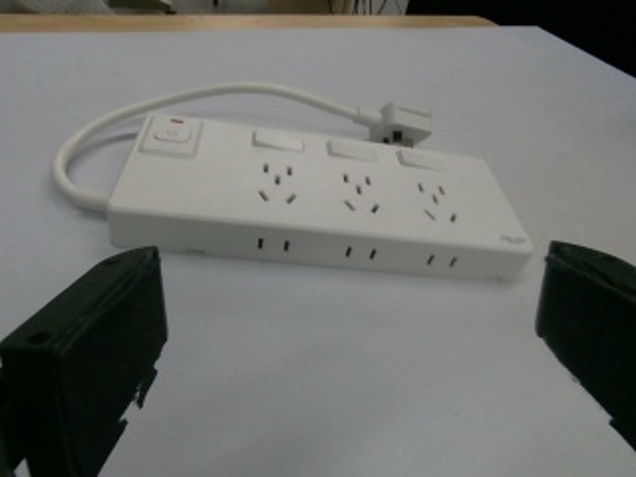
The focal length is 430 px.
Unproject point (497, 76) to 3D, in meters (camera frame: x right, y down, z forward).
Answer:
(0.197, -0.178, 0.477)

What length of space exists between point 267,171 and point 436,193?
96 mm

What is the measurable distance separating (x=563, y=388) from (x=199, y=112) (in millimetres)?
273

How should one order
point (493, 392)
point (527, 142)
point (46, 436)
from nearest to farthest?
point (46, 436)
point (493, 392)
point (527, 142)

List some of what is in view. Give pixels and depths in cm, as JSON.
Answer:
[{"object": "white power strip", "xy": [313, 203], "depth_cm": 21.9}]

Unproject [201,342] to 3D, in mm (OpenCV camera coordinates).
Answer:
(-48, 43, 178)

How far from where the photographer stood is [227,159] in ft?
0.754

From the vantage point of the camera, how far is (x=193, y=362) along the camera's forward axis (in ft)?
0.561

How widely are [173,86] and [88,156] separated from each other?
103 mm

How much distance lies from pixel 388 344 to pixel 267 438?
0.069m

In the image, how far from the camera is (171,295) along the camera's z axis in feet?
0.628

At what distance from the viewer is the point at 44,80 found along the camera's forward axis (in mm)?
295

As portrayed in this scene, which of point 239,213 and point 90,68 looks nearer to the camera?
point 239,213

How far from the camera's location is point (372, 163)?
0.254 meters

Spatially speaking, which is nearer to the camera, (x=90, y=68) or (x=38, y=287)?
(x=38, y=287)

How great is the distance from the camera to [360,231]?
211 millimetres

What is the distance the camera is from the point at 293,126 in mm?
316

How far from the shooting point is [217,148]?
23.6cm
